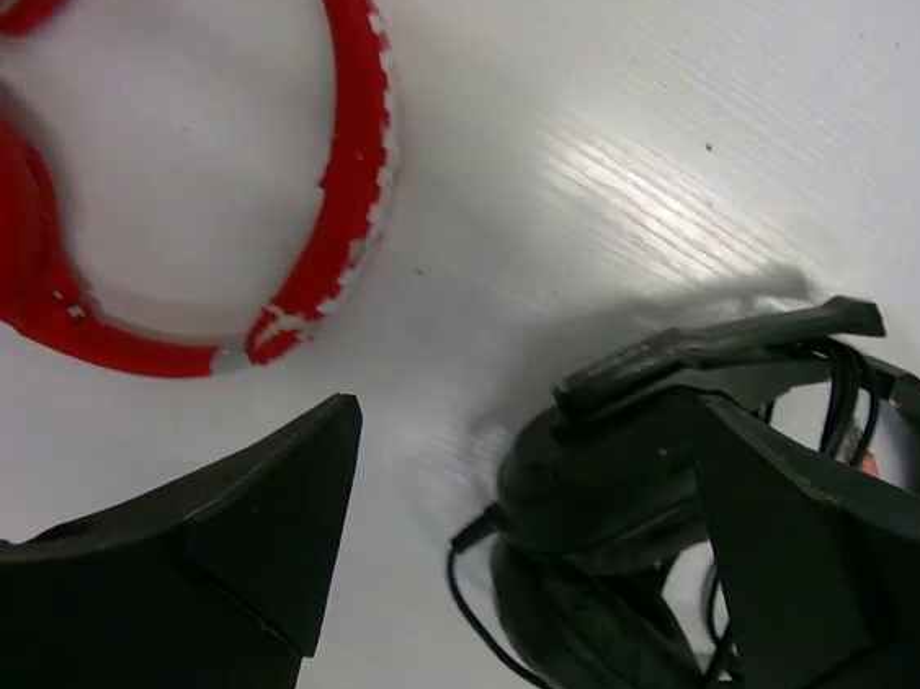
How much does the wrist need to advance for the fingertips to be even with the red headband?
The along-axis distance from the fingertips to the red headband works out to 6.9 cm.
Should the end effector go left or right so it's aligned with the red headband?
Aligning the TCP with the red headband requires a shift to the left.
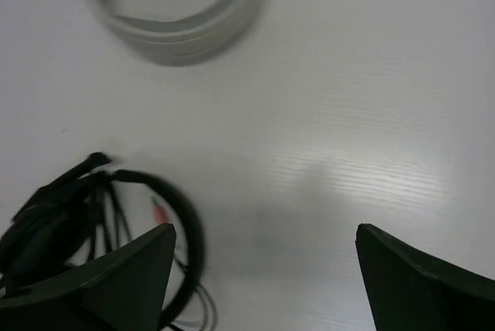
How much does the wrist need to advance for the fingertips to be even with the black headphones?
The along-axis distance from the fingertips to the black headphones works out to 8.9 cm.
Should the end effector go left or right so it's aligned with the black headphones?
Aligning the TCP with the black headphones requires a shift to the left.
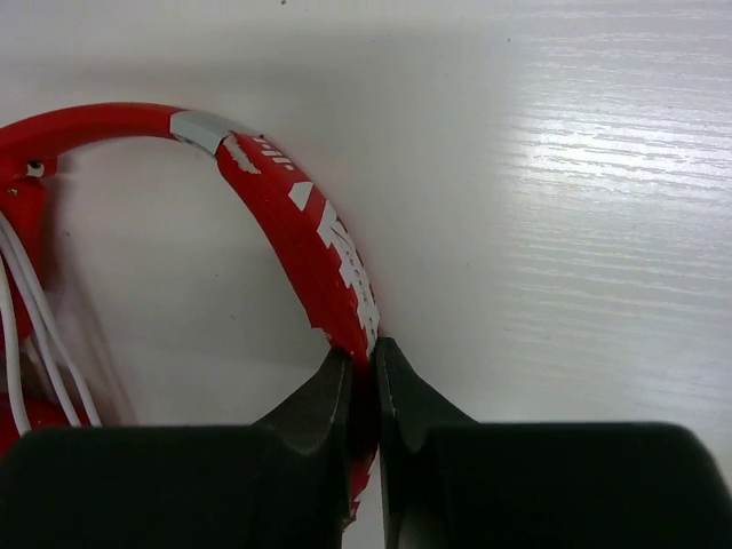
How much does the wrist need to advance for the fingertips to be even with the headphones?
The along-axis distance from the fingertips to the headphones works out to 0.8 cm.
Should the end effector go left or right so it's aligned with the headphones?
Aligning the TCP with the headphones requires a shift to the left.
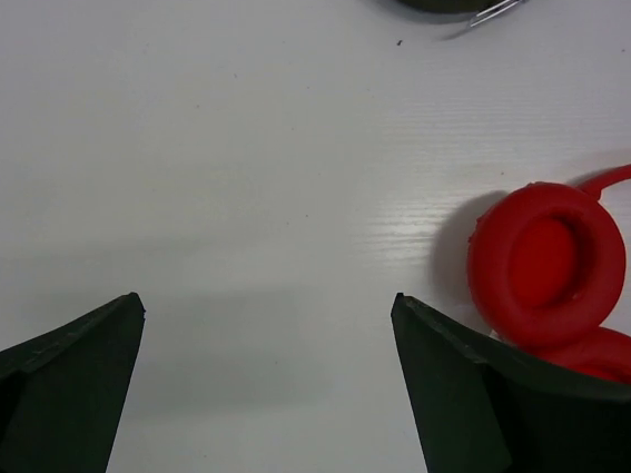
How much does the wrist need to advance for the fingertips to be even with the headphones located at (546, 262)?
The along-axis distance from the fingertips to the headphones located at (546, 262) works out to 7.0 cm.
Should the end effector go left or right so it's aligned with the headphones located at (546, 262)?
Aligning the TCP with the headphones located at (546, 262) requires a shift to the right.
